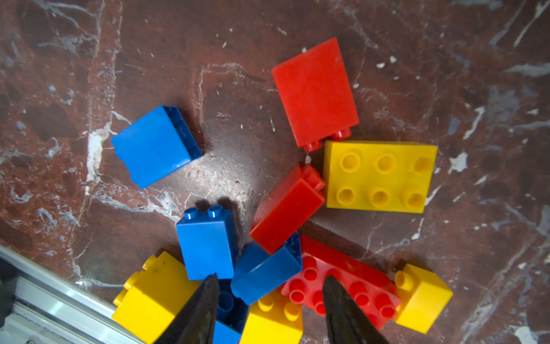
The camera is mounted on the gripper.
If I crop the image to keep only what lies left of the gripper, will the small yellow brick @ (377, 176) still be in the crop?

no

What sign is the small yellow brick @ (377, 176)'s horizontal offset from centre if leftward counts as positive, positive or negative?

negative

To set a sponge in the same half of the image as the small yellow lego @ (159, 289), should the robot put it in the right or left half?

left

